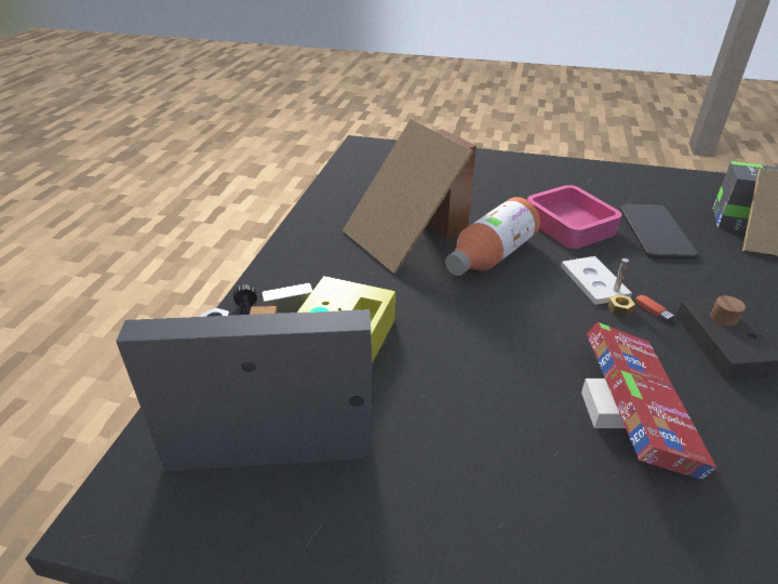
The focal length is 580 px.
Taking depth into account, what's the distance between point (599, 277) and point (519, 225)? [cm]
approximately 12.4 cm

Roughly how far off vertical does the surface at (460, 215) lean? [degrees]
approximately 0°

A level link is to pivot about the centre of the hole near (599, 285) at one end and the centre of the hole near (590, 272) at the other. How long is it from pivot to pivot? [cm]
approximately 2.9 cm

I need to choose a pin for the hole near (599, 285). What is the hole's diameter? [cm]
approximately 1.8 cm

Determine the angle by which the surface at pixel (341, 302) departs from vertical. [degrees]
approximately 90°

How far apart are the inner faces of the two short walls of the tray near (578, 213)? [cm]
approximately 9.9 cm

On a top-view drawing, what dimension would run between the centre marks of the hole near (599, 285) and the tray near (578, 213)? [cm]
approximately 16.7 cm

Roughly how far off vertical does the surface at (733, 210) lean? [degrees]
approximately 0°

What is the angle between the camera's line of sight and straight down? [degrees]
approximately 53°

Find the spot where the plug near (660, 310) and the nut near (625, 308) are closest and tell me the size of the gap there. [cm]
approximately 1.3 cm

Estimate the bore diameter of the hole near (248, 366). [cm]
approximately 1.2 cm

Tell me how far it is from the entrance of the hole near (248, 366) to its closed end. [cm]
approximately 0.5 cm

